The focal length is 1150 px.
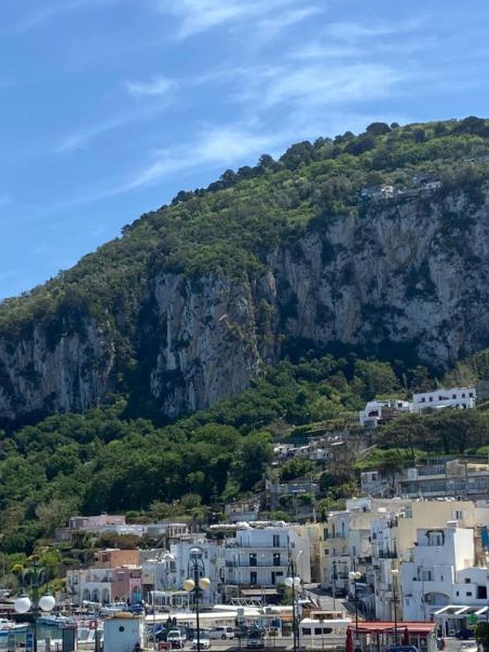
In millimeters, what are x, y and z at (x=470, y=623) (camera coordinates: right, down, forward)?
(10752, 14185, 55141)

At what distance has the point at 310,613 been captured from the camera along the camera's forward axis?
2924 inches

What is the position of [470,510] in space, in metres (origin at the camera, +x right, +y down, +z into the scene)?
(14.55, 11.88, 74.73)

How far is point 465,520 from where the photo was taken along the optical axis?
7384 centimetres

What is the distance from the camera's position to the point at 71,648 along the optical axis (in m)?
72.4

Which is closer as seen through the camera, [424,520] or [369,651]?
[369,651]

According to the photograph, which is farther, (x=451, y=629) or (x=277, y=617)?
(x=277, y=617)

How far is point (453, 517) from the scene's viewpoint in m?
74.8

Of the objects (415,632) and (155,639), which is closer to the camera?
(415,632)

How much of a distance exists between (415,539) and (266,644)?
39.9 feet

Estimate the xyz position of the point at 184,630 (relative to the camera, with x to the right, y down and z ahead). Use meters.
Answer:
(-4.02, 20.28, 76.32)

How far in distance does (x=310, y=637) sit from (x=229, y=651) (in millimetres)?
5232

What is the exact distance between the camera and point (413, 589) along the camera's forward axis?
6898cm

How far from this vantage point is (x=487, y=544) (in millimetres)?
38621

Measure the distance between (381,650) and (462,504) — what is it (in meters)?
17.8

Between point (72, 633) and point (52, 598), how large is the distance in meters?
52.8

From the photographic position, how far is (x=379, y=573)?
256 feet

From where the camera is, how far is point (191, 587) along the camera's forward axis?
1304 inches

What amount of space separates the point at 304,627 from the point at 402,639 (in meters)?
10.7

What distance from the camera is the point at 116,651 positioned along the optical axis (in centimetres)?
6941

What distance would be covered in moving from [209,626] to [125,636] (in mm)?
9284
